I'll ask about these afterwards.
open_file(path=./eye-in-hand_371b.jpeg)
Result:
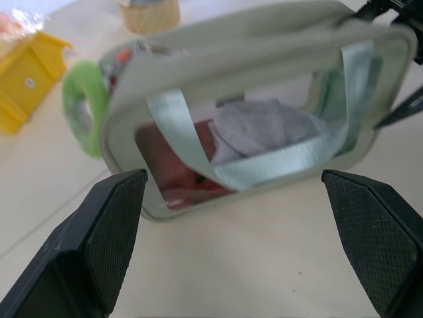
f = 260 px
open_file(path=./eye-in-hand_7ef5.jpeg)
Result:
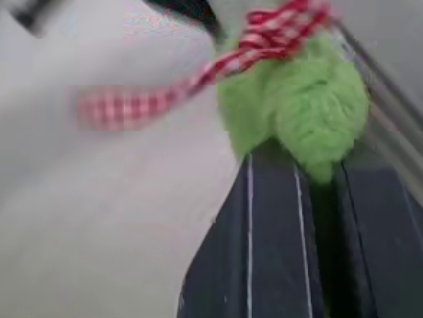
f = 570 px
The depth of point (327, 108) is 8cm.
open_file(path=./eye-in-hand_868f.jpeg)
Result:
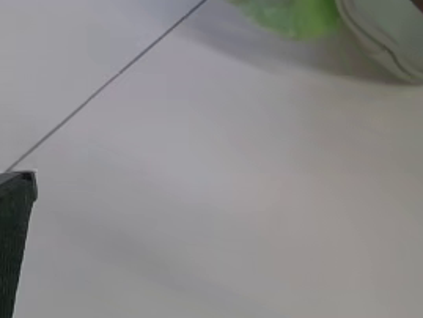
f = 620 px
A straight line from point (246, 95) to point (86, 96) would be 9cm long.
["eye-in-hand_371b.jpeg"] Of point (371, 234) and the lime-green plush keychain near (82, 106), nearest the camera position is point (371, 234).
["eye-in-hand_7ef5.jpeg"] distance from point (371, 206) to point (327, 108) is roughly 2cm
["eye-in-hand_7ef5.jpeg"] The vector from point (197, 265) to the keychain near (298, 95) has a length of 3cm.
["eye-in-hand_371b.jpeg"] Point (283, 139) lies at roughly 23cm from the camera.
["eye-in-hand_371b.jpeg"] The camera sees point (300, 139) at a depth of 23cm.
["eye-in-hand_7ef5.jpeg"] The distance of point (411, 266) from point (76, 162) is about 34cm.
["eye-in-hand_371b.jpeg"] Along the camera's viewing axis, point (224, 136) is 24cm out.
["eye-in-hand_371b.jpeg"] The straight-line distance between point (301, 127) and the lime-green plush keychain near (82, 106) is 18cm.
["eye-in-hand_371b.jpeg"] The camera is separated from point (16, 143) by 35cm.
